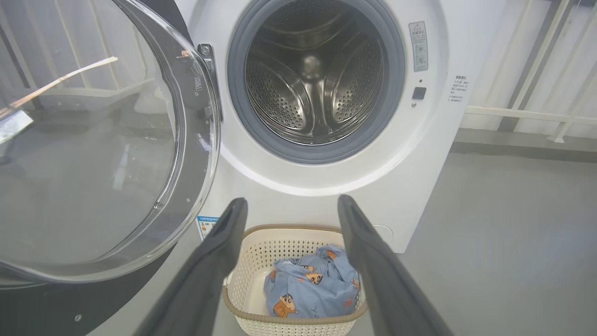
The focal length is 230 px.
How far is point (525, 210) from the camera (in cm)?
86.0
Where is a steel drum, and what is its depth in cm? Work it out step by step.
Pixel: (315, 84)
Edge pixels: (246, 72), (382, 72)
Size in the image = 382 − 246 = 136 px
Real size ≈ 26.2 cm
Distance = focal length × real size / size in the image = 230 × 26.2 / 136 = 44.3 cm
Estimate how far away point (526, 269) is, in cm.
63.0
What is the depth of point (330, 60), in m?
0.45
